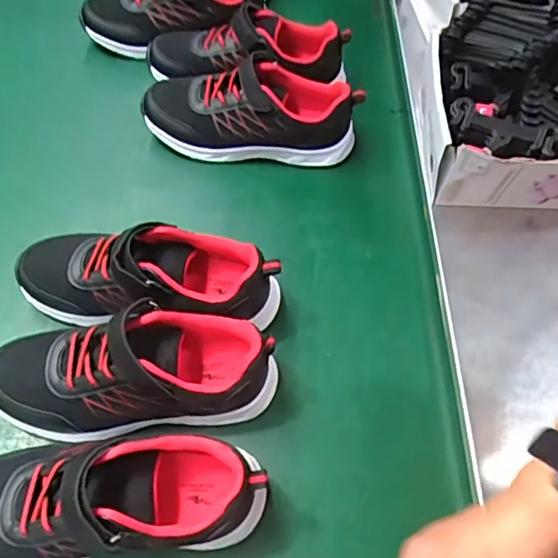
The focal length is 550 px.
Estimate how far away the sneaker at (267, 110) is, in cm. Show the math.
Opposite edges: (140, 105), (352, 115)
Actual size across the line of sight: about 23.8 cm
Size in the image = sqrt((352 - 140)^2 + (115 - 105)^2) = 212 px
Distance = focal length * actual size / size in the image = 550 * 23.8 / 212 = 61.7 cm
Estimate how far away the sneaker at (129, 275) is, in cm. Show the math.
Opposite edges: (15, 266), (281, 271)
Actual size across the line of sight: about 24.1 cm
Size in the image = sqrt((281 - 15)^2 + (271 - 266)^2) = 266 px
Distance = focal length * actual size / size in the image = 550 * 24.1 / 266 = 49.8 cm
